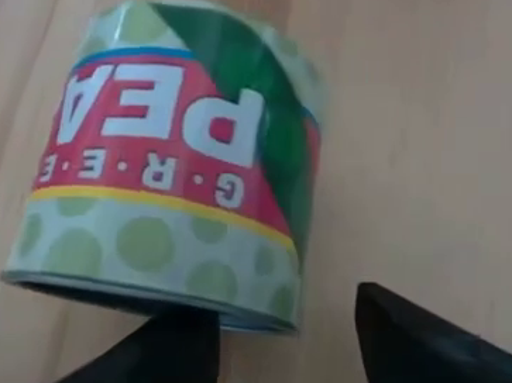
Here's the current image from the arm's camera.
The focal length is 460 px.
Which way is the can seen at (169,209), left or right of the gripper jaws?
left
